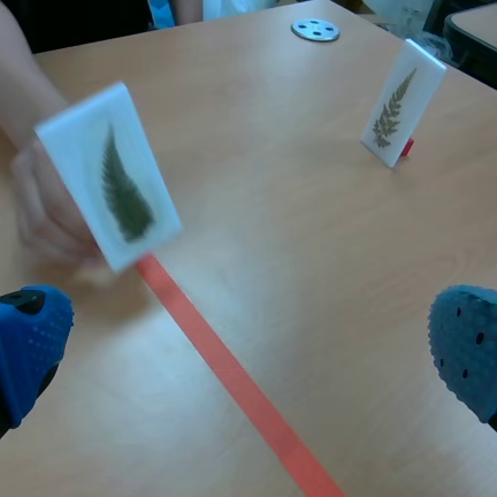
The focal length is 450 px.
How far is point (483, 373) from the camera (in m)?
0.093
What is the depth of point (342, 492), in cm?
27.4
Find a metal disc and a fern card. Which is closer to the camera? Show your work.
Metal disc: at (315, 28), depth ≈ 64.2 cm
Fern card: at (111, 177), depth ≈ 27.9 cm
Compare the depths: 27.9 < 64.2
Closer to the camera: fern card
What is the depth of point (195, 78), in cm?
53.0
